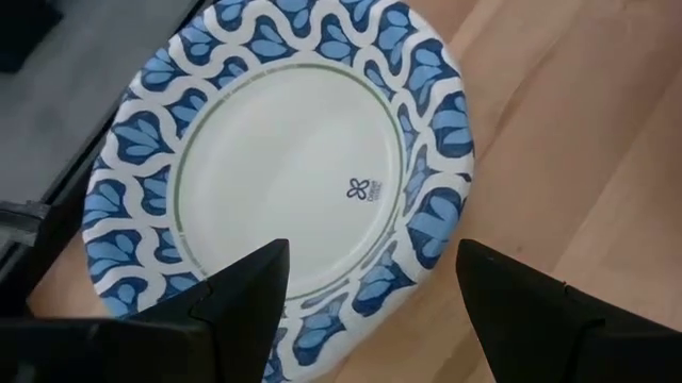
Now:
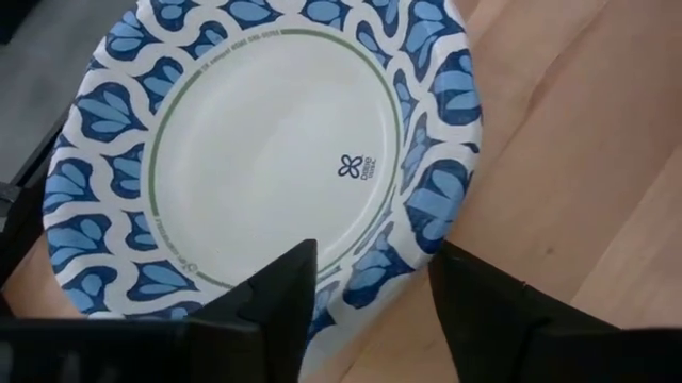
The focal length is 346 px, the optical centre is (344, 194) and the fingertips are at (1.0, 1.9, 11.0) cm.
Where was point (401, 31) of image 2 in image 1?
[404, 71]
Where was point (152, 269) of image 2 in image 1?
[178, 280]
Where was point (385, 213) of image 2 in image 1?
[389, 232]
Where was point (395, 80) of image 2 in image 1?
[399, 112]
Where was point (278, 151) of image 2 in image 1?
[292, 174]
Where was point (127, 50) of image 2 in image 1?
[159, 82]
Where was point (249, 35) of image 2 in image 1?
[268, 68]
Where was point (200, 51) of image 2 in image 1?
[223, 82]
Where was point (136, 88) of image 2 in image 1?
[166, 116]
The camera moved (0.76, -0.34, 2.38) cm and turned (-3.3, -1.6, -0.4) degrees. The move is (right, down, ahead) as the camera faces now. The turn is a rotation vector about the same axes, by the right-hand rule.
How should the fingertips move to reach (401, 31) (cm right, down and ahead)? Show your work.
In image 1: (404, 71)
Lens distortion: small
Corrected for the turn = (404, 71) rotated by (3.3, 1.6, 0.4) degrees = (416, 48)
Disparity in y = 48 - 31 = 17 px
Pixels from centre = 48 - 194 = -146 px
Depth = (focal length * move down - pixels from centre * move ahead) / disparity = (346 * (-0.34) - (-146) * 2.38) / 17 = (-117.64 - (-347.48)) / 17 = 229.84 / 17 = 13.5 cm
Right of the camera = (x - centre x) * depth / focal length = (401 - 344) * 13.5 / 346 = 2.2 cm
Down from the camera = (y - centre y) * depth / focal length = (31 - 194) * 13.5 / 346 = -6.4 cm
From the fingertips = (right, down, depth) - fingertips = (2.2, -6.4, 13.5) - (1.0, 1.9, 11.0) = (1.2, -8.3, 2.5) cm
Would the fingertips close on that exact spot? no
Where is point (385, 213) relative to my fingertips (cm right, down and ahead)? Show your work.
In image 1: (389, 232)
Lens distortion: small, but there's too little parallax to triangulate reliably
Estimated depth: about 12.2 cm
Right of the camera = (x - centre x) * depth / focal length = (385 - 344) * 12.2 / 346 = 1.4 cm
Down from the camera = (y - centre y) * depth / focal length = (213 - 194) * 12.2 / 346 = 0.7 cm
From the fingertips = (right, down, depth) - fingertips = (1.4, 0.7, 12.2) - (1.0, 1.9, 11.0) = (0.4, -1.2, 1.2) cm
Would the fingertips close on that exact spot? no
